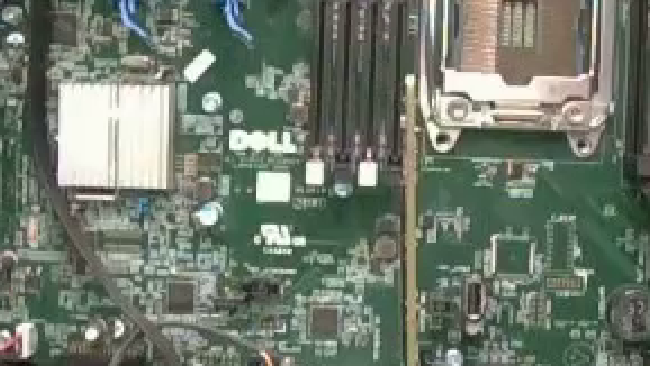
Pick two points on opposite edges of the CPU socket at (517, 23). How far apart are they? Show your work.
True span ~ 7.6 cm
Edges: (424, 19), (615, 28)
Span in the image = sqrt((615 - 424)**2 + (28 - 19)**2) = 191 px
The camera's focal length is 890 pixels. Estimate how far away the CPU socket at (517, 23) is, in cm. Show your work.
Distance = focal length * true span / span in the image = 890 * 7.6 / 191 = 35.4 cm
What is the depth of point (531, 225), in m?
0.356
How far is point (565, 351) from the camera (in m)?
0.357
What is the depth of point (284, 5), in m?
0.357
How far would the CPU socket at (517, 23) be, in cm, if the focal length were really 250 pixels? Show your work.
Distance = focal length * true span / span in the image = 250 * 7.6 / 191 = 9.9 cm
